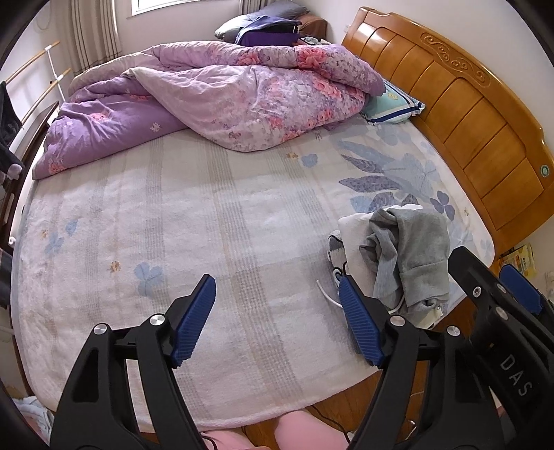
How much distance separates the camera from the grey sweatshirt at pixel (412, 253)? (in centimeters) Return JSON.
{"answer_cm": 33.5}
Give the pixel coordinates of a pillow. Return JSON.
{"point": [391, 104]}
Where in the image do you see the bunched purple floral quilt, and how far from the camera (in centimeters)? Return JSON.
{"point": [225, 104], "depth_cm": 61.1}
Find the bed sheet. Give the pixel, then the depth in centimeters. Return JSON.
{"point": [208, 225], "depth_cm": 53.8}
